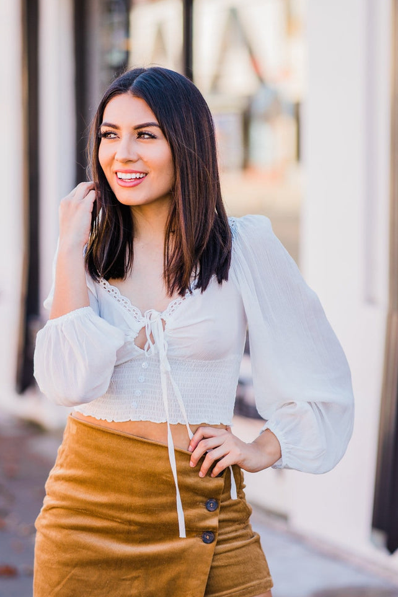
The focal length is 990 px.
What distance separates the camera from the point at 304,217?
5.47 m

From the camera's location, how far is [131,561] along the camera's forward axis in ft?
7.13

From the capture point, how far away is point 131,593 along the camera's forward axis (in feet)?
7.15

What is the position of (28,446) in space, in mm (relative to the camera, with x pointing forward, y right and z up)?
(7819, -1357, -1177)

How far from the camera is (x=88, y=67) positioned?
8.30 m

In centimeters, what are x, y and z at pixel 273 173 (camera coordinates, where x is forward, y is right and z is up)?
(718, 54, 90)

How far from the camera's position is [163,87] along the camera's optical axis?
224cm

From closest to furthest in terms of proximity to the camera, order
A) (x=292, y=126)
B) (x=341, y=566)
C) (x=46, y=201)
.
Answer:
(x=341, y=566) < (x=292, y=126) < (x=46, y=201)

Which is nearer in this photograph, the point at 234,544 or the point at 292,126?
the point at 234,544

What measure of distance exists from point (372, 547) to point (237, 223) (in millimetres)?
2952

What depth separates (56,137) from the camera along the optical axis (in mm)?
8339

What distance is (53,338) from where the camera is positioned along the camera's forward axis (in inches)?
84.8

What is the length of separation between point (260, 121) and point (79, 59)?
1.89 meters

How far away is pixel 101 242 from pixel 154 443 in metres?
0.50

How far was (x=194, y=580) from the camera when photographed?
2131 mm

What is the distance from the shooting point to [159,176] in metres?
2.26

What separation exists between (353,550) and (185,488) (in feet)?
10.1

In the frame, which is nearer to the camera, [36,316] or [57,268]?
[57,268]

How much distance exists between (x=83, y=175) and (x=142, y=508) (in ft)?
20.8

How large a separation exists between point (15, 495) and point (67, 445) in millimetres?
4274

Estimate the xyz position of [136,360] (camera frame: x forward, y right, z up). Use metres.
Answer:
(2.26, -0.14, -0.14)

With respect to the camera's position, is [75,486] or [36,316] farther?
[36,316]

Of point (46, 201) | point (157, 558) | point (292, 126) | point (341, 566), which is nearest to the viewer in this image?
point (157, 558)
